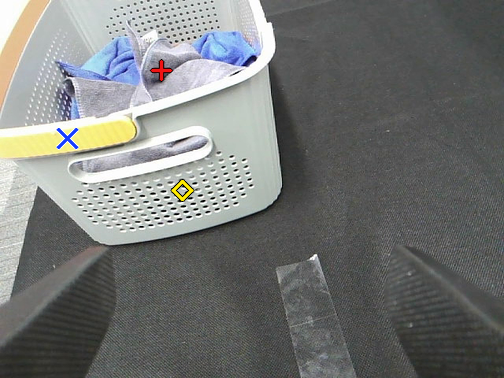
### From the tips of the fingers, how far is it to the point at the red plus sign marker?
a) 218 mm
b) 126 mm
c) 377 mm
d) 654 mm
c) 377 mm

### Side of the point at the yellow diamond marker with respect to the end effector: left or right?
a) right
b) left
b) left

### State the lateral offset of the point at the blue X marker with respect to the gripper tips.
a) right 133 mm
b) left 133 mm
b) left 133 mm

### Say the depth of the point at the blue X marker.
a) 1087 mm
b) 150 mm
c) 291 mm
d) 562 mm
c) 291 mm

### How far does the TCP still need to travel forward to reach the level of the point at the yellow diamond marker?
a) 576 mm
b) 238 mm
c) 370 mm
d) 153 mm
b) 238 mm

